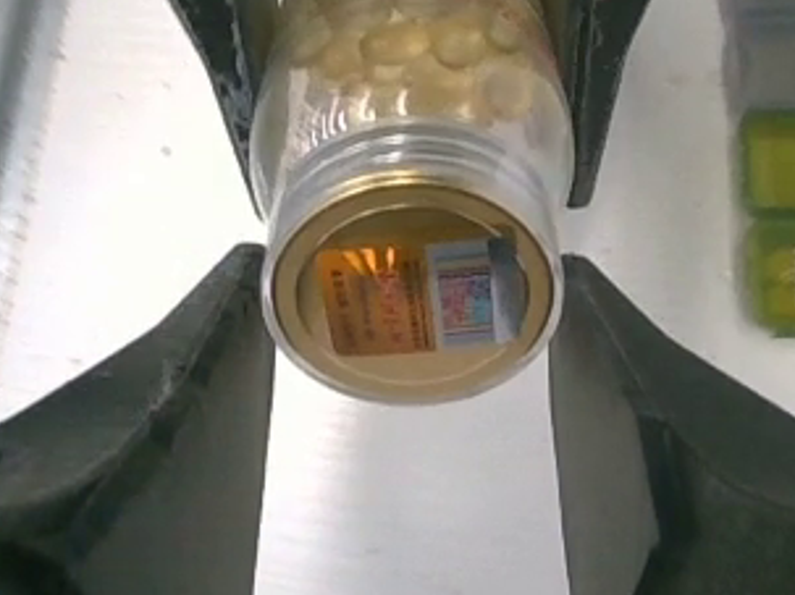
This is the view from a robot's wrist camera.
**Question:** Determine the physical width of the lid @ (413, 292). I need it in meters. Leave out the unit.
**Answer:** 0.038

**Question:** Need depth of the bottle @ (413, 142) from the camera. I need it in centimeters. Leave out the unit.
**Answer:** 13.2

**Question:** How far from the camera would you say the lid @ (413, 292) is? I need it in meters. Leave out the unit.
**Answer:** 0.134

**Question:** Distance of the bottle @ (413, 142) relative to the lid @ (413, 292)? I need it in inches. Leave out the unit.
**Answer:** 0.8

